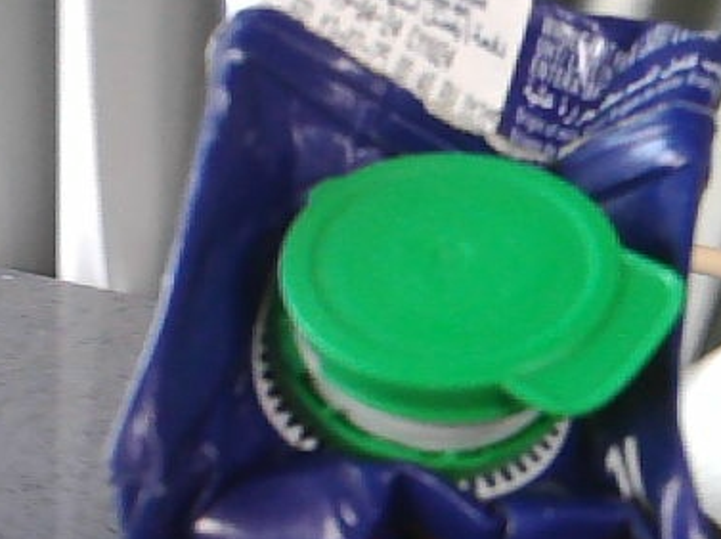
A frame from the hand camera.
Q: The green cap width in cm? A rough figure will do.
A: 3 cm.
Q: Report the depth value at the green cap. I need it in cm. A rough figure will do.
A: 7 cm.
